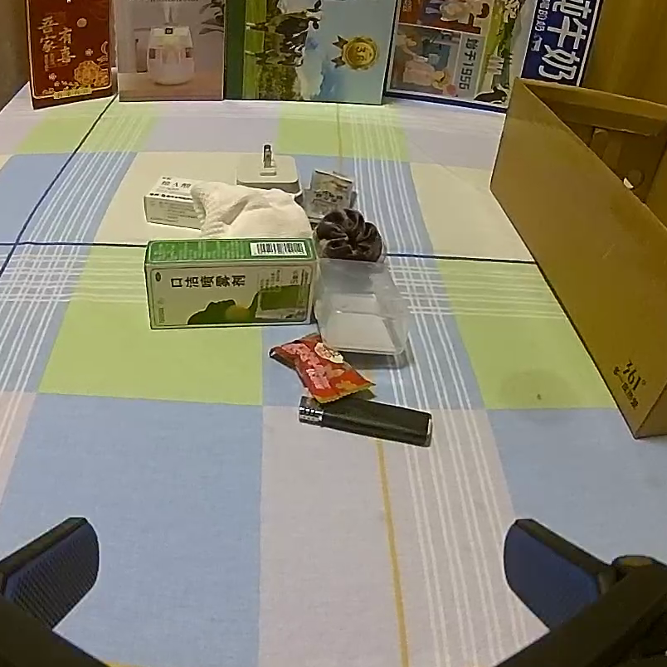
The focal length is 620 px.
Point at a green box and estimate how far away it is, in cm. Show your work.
Pixel: (228, 284)
Opposite edges: (145, 285), (317, 277)
Span in pixels = √((317 − 145)² + (285 − 277)²) = 172 px
Physical span ≈ 11.5 cm
Depth = focal length × physical span / span in pixels = 620 × 11.5 / 172 = 41.5 cm
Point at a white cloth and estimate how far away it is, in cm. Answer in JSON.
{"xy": [253, 211], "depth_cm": 45.3}
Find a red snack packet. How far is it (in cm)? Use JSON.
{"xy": [326, 368], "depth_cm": 38.9}
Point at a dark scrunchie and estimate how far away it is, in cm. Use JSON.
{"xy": [348, 234], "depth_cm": 47.2}
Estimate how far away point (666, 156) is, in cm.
57.5
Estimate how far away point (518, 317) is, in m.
0.468
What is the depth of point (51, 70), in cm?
65.4
